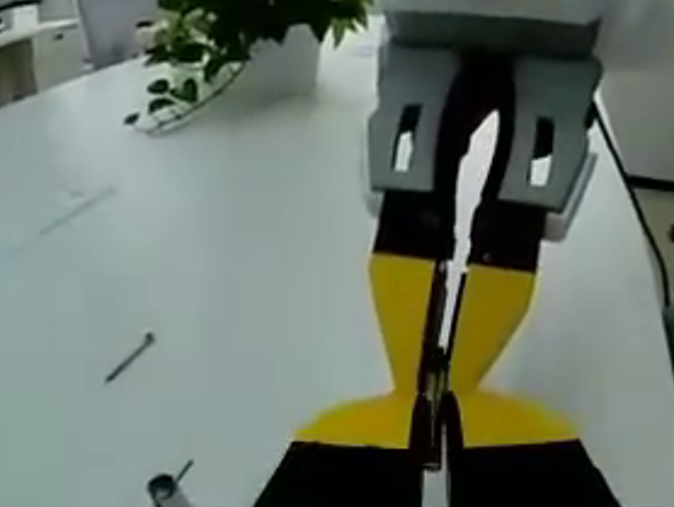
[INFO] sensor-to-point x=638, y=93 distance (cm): 208.3
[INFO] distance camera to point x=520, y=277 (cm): 14.3
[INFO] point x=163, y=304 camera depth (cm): 38.5
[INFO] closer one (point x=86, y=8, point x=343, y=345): point x=343, y=345
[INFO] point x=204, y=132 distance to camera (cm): 72.5
